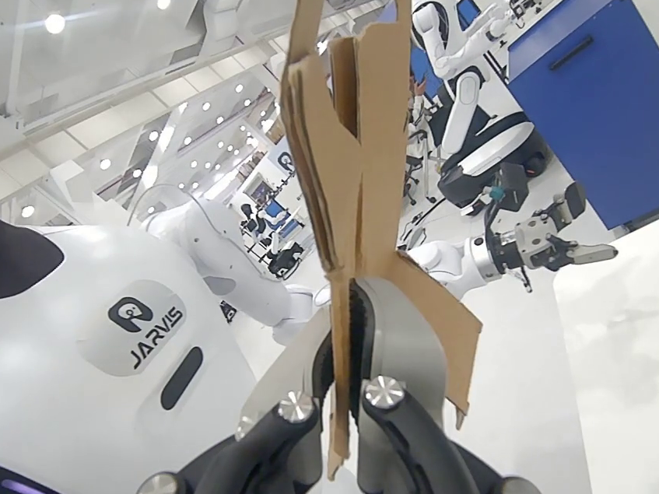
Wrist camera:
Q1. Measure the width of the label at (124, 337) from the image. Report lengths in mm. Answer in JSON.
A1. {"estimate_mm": 60}

